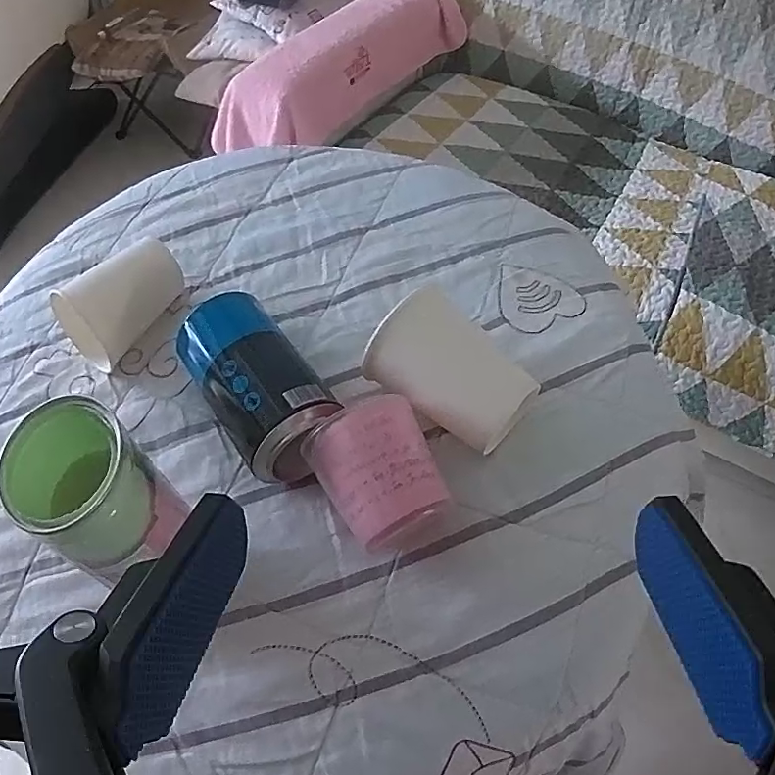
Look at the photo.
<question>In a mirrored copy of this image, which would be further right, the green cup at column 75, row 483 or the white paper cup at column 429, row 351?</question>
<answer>the green cup</answer>
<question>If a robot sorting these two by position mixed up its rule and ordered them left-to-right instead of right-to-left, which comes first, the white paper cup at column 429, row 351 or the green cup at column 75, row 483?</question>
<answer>the green cup</answer>
